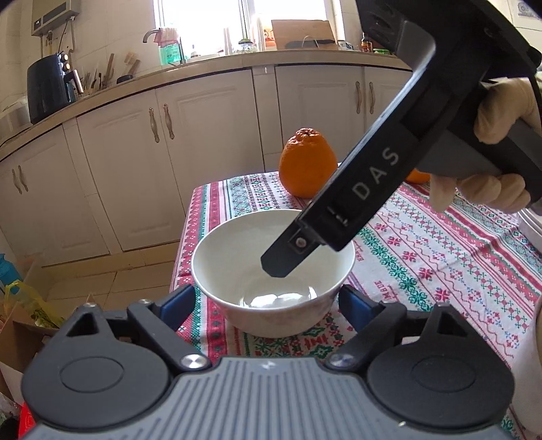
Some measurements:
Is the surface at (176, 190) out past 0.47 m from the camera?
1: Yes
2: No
1
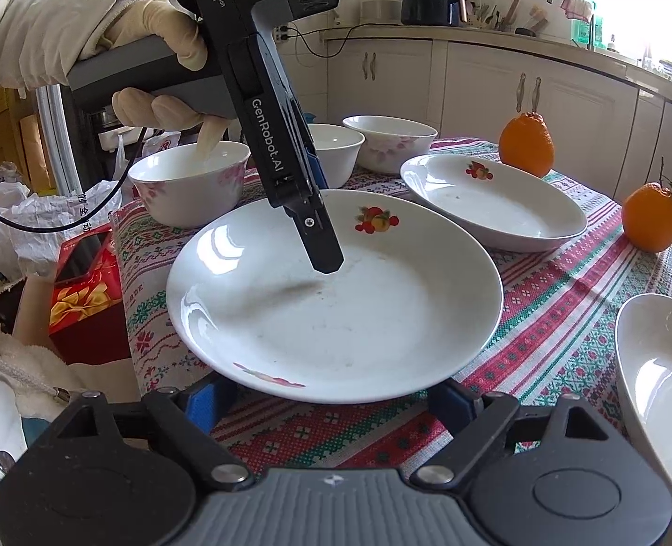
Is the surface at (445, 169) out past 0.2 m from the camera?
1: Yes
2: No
1
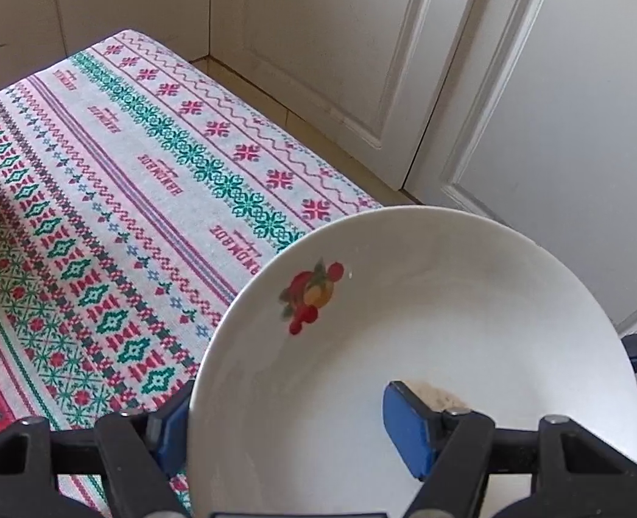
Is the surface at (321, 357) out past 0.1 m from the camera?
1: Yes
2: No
1
